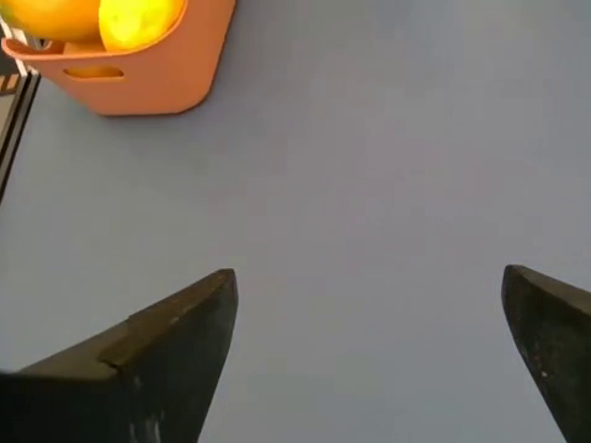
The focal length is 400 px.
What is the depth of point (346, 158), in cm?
30.0
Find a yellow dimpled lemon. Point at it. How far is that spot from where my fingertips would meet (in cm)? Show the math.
Where the fingertips would meet: pixel (364, 288), depth ≈ 10.9 cm
Yellow dimpled lemon: pixel (136, 20), depth ≈ 27.9 cm
Forward = object depth − fingertip depth = 27.9 − 10.9 = 17.0 cm
Right of the fingertips ≈ -14.3 cm
Down from the fingertips ≈ -15.9 cm
Straight-line distance = √(forward² + right² + down²) = √(17.0² + (-14.3)² + (-15.9)²) = 27.3 cm
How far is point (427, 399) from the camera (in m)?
0.223
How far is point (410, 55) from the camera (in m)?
0.333
